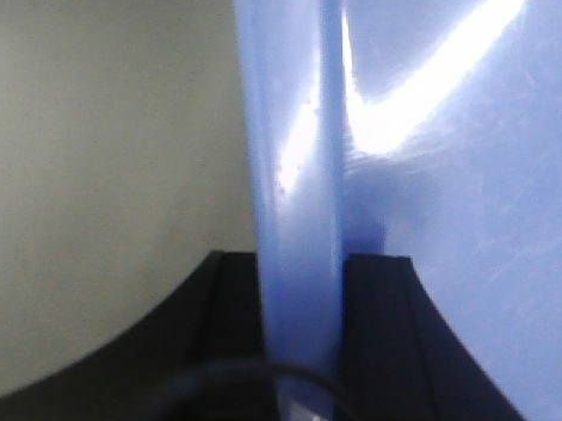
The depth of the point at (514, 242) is 149 mm.
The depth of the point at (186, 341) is 81 mm.
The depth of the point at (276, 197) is 91 mm.
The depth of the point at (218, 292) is 96 mm.
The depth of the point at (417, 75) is 131 mm.
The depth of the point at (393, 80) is 132 mm.
